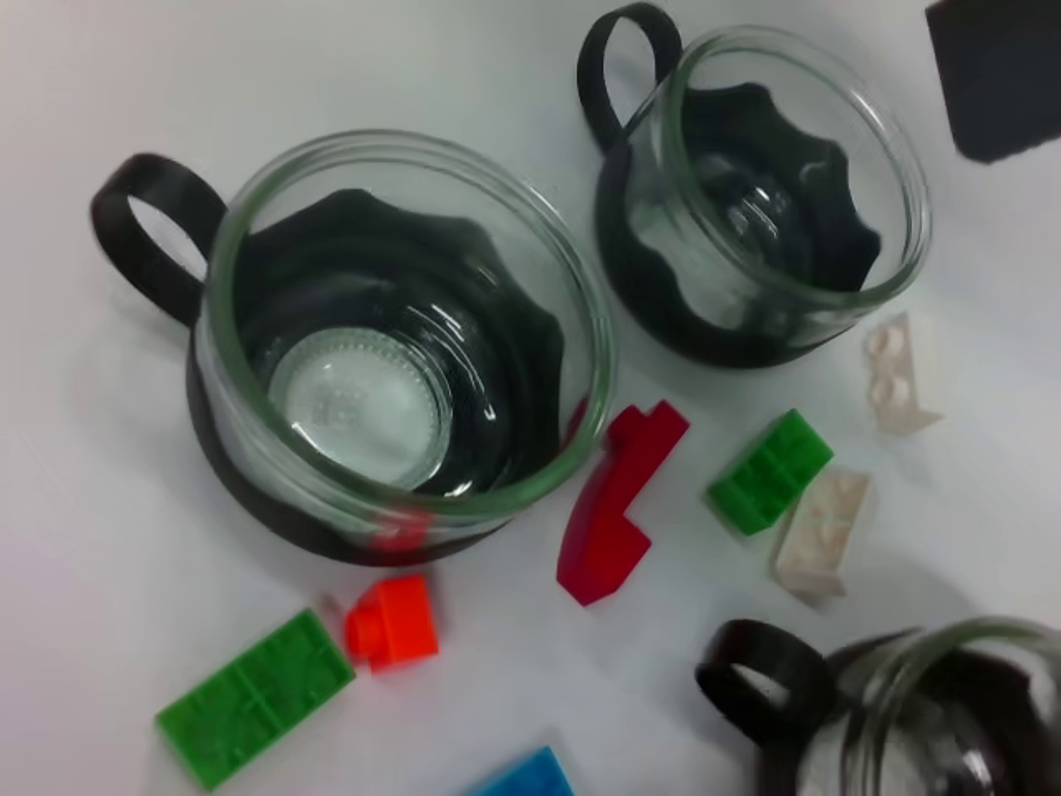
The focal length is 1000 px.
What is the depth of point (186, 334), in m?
0.210
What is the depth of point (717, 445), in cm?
25.7
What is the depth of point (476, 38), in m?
0.274
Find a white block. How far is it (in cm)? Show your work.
Location: (901, 347)
Opposite edges: (898, 318), (909, 433)
Size in the image = √((909 - 898)² + (433 - 318)²) = 116 px
Physical size ≈ 3.5 cm
Depth = focal length · physical size / size in the image = 1000 · 3.5 / 116 = 30.2 cm
